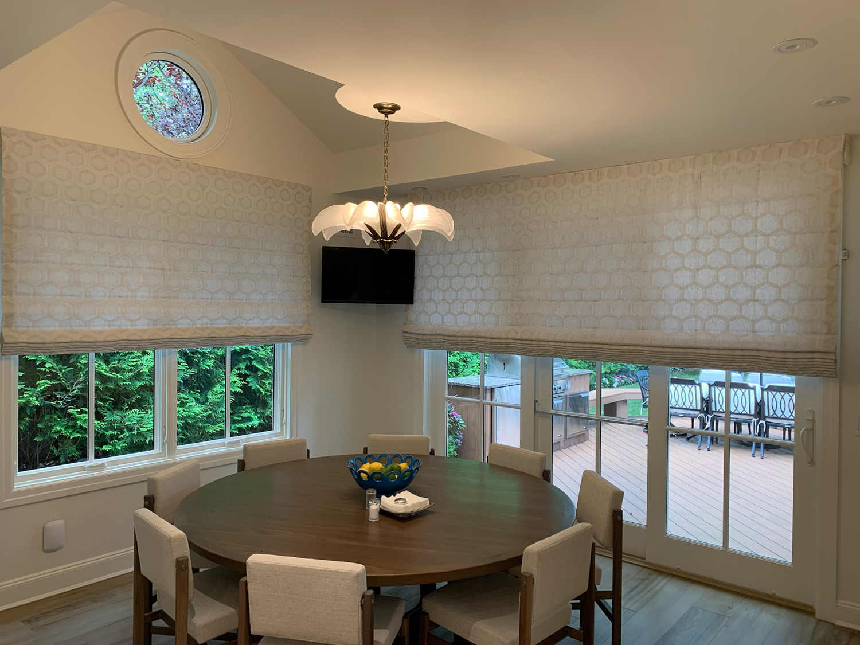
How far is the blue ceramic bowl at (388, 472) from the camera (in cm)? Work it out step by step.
Opposite edges: (346, 464), (420, 466)
Physical span ~ 34.0 cm
Apparent span = sqrt((420 - 346)**2 + (466 - 464)**2) = 74 px
Focal length ~ 620 px
Depth = focal length * physical span / apparent span = 620 * 34.0 / 74 = 284.9 cm
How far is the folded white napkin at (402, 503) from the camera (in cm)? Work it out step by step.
Opposite edges: (380, 505), (430, 502)
Physical span ~ 22.6 cm
Apparent span = sqrt((430 - 380)**2 + (505 - 502)**2) = 50 px
Depth = focal length * physical span / apparent span = 620 * 22.6 / 50 = 280.2 cm
